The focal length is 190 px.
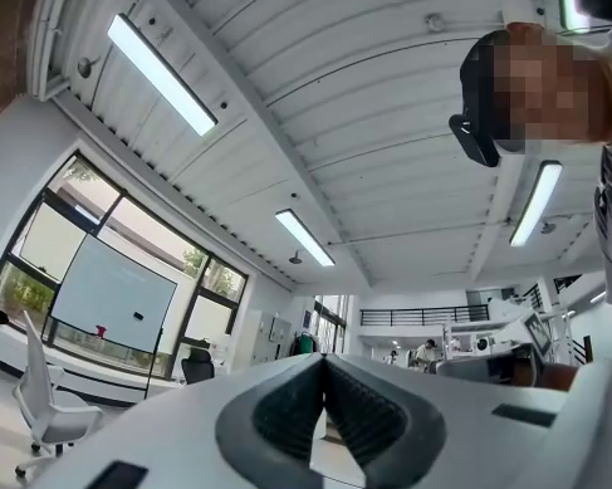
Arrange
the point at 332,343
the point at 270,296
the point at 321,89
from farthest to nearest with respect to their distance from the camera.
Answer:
the point at 332,343
the point at 270,296
the point at 321,89

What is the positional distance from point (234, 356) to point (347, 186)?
3169 millimetres

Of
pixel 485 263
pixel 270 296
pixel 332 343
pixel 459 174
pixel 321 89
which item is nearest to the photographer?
pixel 321 89

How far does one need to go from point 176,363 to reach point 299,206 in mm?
3001

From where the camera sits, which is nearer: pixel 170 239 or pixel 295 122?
pixel 295 122

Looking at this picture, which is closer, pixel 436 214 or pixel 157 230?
pixel 436 214

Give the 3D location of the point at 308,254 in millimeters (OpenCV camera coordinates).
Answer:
(43, 176, 3369)

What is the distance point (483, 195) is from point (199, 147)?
3112 mm

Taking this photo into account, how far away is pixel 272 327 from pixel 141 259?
2.388 meters

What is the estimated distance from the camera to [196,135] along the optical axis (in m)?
1.763

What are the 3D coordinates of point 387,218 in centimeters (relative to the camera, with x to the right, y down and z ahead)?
(100.3, -34.2, 225.2)

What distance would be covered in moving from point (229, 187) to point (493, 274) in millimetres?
4436

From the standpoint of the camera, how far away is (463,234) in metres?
2.129

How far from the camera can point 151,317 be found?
1801mm

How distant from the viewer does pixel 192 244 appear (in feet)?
10.028

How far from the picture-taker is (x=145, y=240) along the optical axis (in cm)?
240.6

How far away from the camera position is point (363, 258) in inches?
123.36

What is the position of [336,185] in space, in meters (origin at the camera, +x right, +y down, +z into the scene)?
(0.319, -0.643, 2.029)

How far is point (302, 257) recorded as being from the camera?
11.454 feet

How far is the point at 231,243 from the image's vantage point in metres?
3.272

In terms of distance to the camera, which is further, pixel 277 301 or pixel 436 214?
pixel 277 301

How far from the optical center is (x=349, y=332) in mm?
4465

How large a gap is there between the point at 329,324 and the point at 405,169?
4.182 metres
